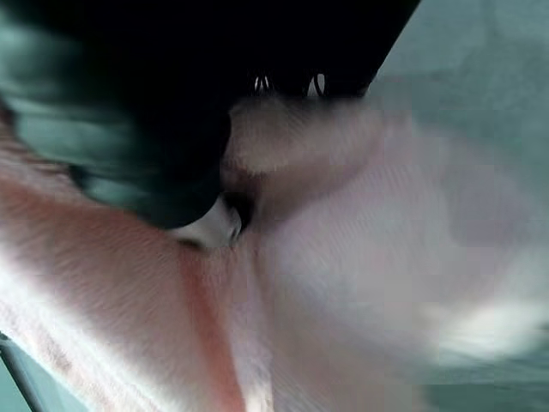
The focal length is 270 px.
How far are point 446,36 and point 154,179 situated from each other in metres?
0.209

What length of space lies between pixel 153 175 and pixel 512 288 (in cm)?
17.7

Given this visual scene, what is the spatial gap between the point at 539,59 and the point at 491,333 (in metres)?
0.173

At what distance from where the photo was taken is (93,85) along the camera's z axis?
0.056m

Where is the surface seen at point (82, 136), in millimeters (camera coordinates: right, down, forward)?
(-43, -20, 65)

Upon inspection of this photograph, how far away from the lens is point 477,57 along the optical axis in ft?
0.573

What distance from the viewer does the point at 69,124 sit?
62mm

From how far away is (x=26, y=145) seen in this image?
0.235 feet

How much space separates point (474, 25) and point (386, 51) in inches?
5.42

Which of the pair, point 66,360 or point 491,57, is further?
point 491,57

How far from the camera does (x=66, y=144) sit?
0.067 metres

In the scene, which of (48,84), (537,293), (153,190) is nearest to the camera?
(48,84)

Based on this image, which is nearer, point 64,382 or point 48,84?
point 48,84

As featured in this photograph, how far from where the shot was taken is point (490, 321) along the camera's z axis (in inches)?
5.63

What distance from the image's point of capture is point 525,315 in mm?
142

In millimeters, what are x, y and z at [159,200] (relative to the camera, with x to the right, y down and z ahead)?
(-32, -6, 85)

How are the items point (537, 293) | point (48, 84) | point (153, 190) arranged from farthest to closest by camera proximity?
1. point (537, 293)
2. point (153, 190)
3. point (48, 84)

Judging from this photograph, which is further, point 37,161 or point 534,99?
point 534,99

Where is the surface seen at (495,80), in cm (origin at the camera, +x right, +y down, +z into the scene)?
(15.2, -9.0, 17.5)

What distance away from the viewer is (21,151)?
0.264ft

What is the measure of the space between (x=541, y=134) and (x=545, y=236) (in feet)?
0.269

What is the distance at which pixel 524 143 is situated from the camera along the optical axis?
0.571 ft
